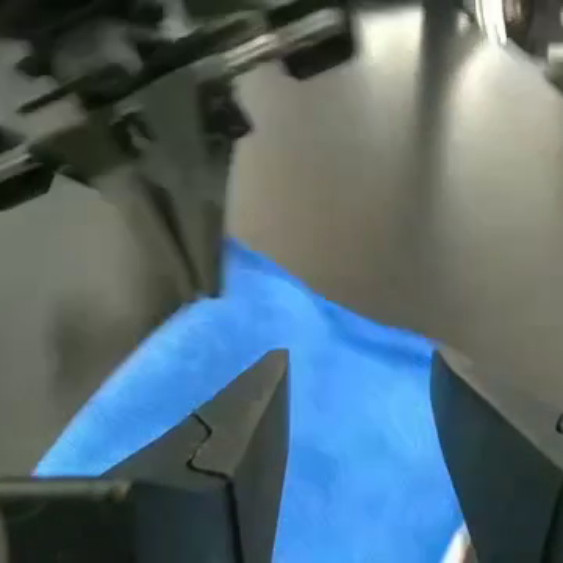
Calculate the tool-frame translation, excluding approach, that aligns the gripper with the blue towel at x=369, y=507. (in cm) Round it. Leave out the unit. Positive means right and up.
(1, -8)
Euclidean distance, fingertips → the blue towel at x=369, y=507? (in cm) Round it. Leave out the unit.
9
